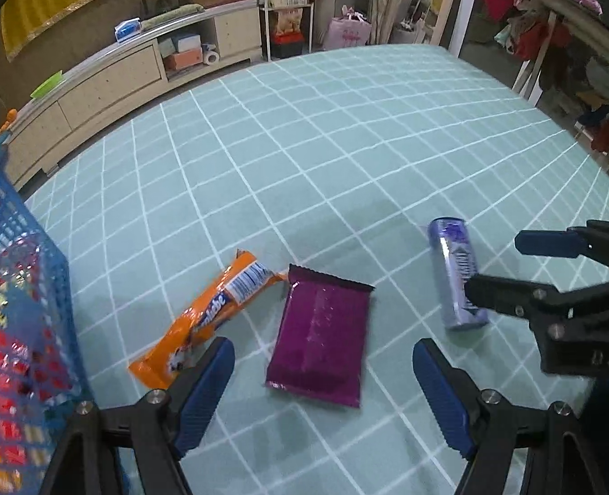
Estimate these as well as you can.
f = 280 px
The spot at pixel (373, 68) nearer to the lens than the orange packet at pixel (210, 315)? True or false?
false
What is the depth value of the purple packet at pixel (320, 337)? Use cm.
roughly 14.3 centimeters
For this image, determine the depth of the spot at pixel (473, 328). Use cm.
roughly 14.7 centimeters
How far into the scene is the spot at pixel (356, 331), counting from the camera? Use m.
roughly 0.144 meters
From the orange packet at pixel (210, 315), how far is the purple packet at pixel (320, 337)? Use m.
roughly 0.061 meters
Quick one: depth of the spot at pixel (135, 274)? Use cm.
roughly 17.6 centimeters
